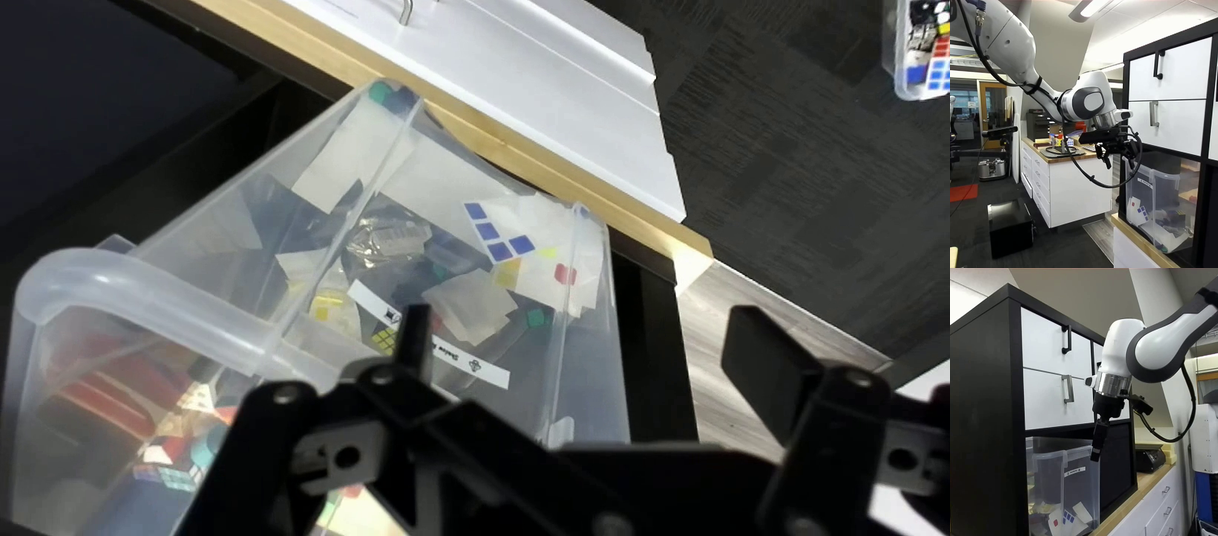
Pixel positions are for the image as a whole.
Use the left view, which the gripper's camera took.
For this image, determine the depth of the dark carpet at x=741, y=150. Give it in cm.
The depth is 132.9 centimetres.
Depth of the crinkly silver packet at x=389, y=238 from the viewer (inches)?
Around 12.8 inches.
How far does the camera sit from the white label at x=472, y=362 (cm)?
The depth is 28.1 centimetres.
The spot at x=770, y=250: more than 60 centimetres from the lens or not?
yes
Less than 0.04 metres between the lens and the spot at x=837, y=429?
no
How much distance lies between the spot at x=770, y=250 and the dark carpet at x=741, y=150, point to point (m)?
~0.314 metres
